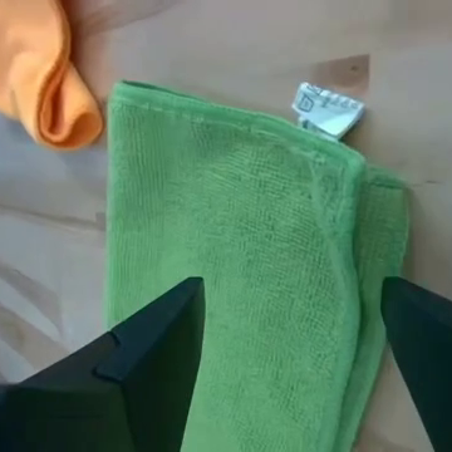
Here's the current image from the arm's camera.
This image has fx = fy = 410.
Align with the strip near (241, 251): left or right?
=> Looks like left.
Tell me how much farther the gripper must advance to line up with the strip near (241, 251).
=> 46 millimetres forward.
